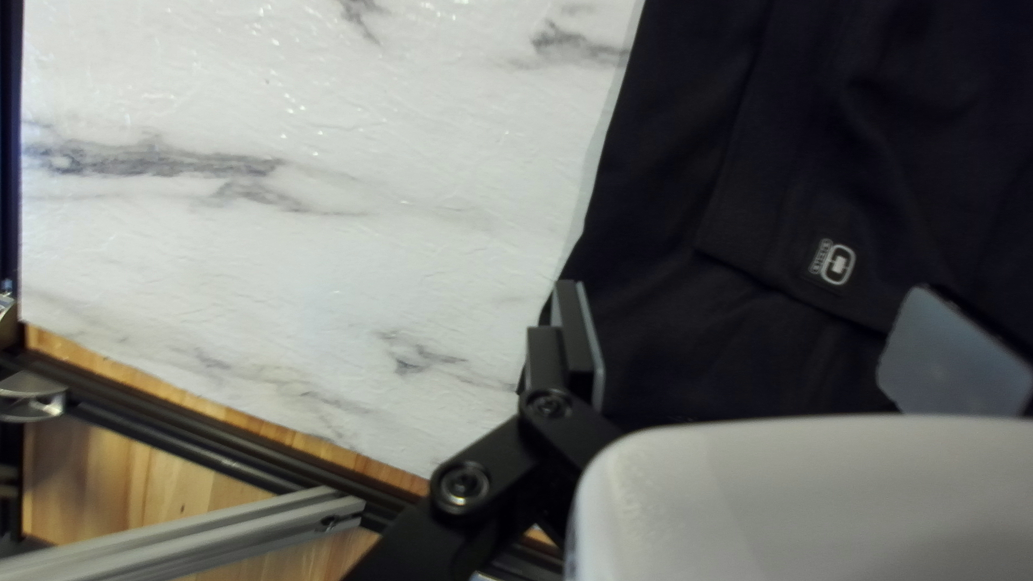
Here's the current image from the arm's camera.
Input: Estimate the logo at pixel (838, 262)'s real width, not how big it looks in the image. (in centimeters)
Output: 1.6 centimeters
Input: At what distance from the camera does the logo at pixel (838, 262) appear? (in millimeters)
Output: 232 millimeters
